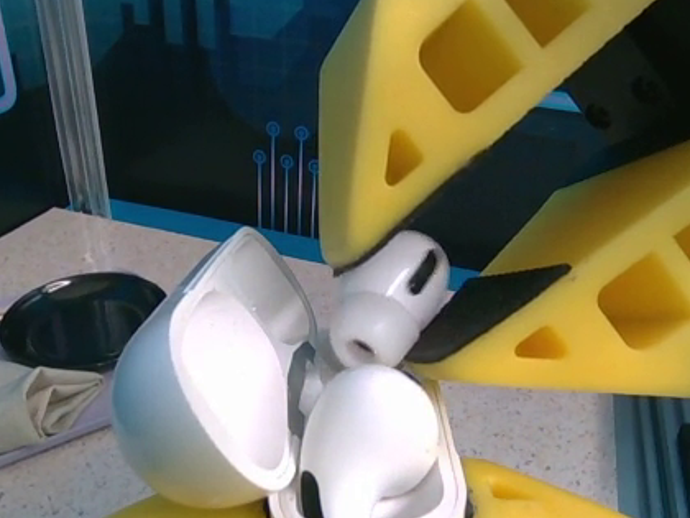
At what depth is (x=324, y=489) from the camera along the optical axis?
73 millimetres

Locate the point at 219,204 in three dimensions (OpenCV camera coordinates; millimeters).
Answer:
(-165, -71, 850)

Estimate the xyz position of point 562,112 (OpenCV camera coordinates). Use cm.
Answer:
(22.5, -15.1, 65.2)

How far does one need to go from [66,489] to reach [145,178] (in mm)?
501

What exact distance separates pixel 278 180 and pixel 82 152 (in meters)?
0.269

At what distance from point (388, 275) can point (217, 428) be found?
2.8cm

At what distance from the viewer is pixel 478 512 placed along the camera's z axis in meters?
0.078

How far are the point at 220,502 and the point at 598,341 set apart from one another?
5.0 centimetres

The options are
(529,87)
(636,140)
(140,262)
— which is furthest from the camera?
(140,262)

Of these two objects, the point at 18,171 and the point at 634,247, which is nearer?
the point at 634,247

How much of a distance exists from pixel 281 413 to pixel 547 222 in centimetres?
5.9

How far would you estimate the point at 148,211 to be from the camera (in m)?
0.881

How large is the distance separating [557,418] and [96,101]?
67.7 centimetres

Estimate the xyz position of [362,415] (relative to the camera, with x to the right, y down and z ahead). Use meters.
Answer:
(0.002, 0.018, 0.075)

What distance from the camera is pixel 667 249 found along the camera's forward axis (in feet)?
0.260

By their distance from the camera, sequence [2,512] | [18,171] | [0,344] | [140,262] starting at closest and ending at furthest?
[2,512] → [0,344] → [140,262] → [18,171]

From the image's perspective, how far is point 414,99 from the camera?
3.04 inches

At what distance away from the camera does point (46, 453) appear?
0.482 m

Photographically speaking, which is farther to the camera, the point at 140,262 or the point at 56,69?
the point at 56,69

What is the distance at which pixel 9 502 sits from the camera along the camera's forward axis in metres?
0.444

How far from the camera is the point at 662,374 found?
0.082 meters

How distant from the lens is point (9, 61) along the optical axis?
0.739 m

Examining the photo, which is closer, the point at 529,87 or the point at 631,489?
the point at 529,87
